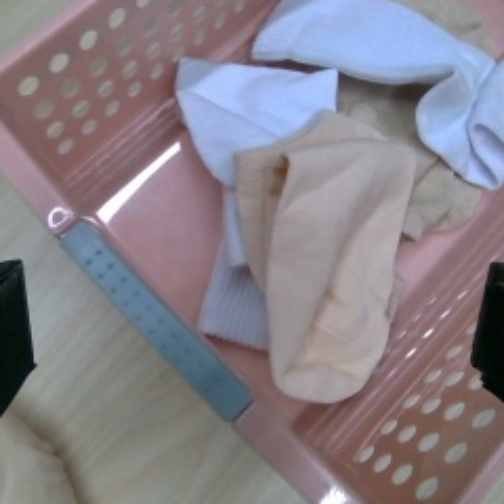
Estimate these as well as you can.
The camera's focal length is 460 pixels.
To centre the grey strip in a zoomed-in view, which direction should the view window pan, left or right?
left
If the peach sock at column 332, row 253 were pushed straight away from the grey strip, which way would it move from the camera's view, left or right?
right
The peach sock at column 332, row 253 gets reached by a sideways scan starting at the image centre if the scan goes which way, right or left?
right
In standard image coordinates, is the x value of the white sock at column 397, row 51 greater than half the image width?
yes
If the photo were read like a map with north at the top, which of the white sock at column 397, row 51 or the grey strip would be further south?
the grey strip
